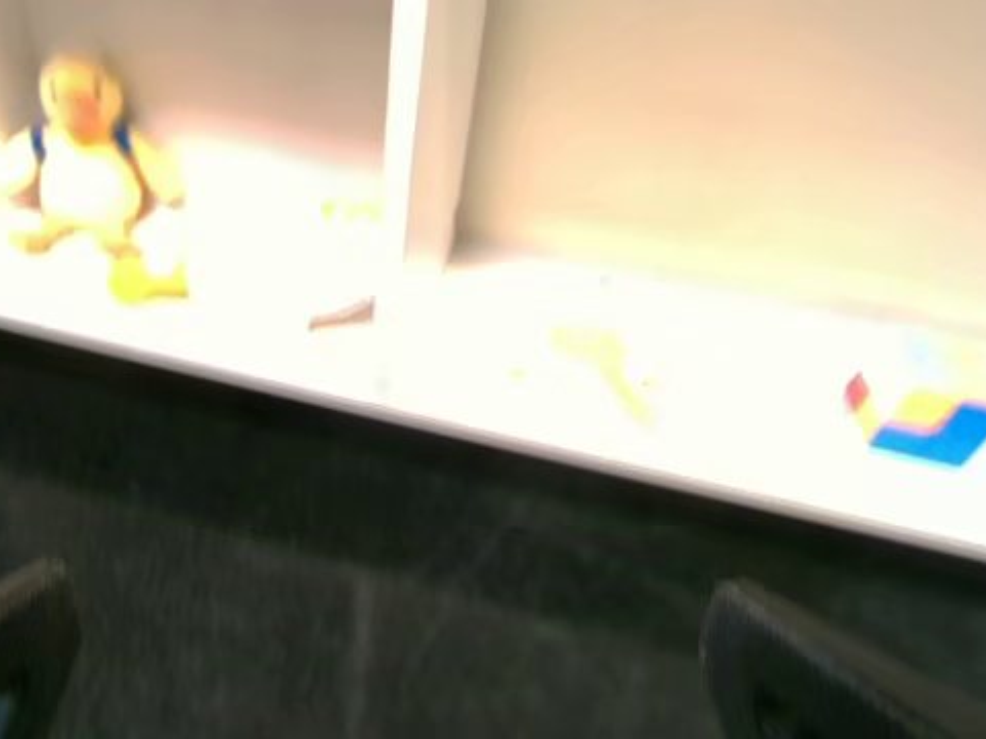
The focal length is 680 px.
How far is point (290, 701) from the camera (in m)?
0.334
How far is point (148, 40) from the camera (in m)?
0.445
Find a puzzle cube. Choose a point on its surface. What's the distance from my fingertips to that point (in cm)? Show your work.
Where the fingertips would meet: at (401, 582), depth ≈ 9.9 cm
Puzzle cube: at (925, 401), depth ≈ 33.6 cm
Forward = object depth − fingertip depth = 33.6 − 9.9 = 23.7 cm
Right of the fingertips ≈ 26.5 cm
Down from the fingertips ≈ -1.8 cm
Distance = √(forward² + right² + down²) = √(23.7² + 26.5² + (-1.8)²) = 35.6 cm
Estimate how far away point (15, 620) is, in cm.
8.2
